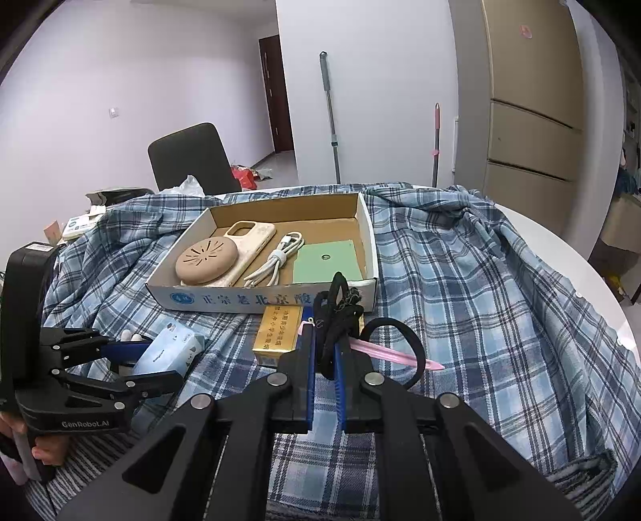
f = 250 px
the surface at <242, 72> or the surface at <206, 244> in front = the surface at <206, 244>
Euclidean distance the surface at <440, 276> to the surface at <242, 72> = 383.6cm
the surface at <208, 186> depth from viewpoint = 105.9cm
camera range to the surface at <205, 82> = 195.4cm
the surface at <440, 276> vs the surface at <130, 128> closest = the surface at <440, 276>
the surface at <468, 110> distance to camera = 83.2cm
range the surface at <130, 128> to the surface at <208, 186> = 117.7cm
